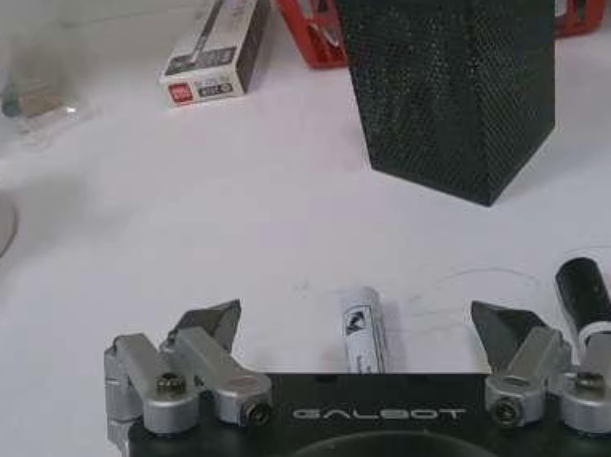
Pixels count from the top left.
Query: what is distance of the spot at pixel (349, 112) to the camera
Report lengths in millimetres. No need to be exact.
Result: The spot at pixel (349, 112) sits 367 mm from the camera.
Query: what is distance of the spot at pixel (355, 258) to the camera
Report lengths in millimetres. No need to be exact.
Result: The spot at pixel (355, 258) sits 282 mm from the camera.
Query: what is distance of the spot at pixel (293, 310) to the camera
Report lengths in millimetres. No need to be exact.
Result: The spot at pixel (293, 310) sits 270 mm from the camera.
Query: what is distance of the spot at pixel (67, 90) to the camera
Report lengths in millimetres. No need to be exact.
Result: The spot at pixel (67, 90) sits 479 mm from the camera.
Query: what is distance of the spot at pixel (295, 152) to the camera
Report lengths in millimetres. No need to be exact.
Result: The spot at pixel (295, 152) sits 353 mm from the camera.
Query: what is distance of the spot at pixel (205, 13) to the camera
Report lengths in millimetres. No need to be exact.
Result: The spot at pixel (205, 13) sits 479 mm from the camera.
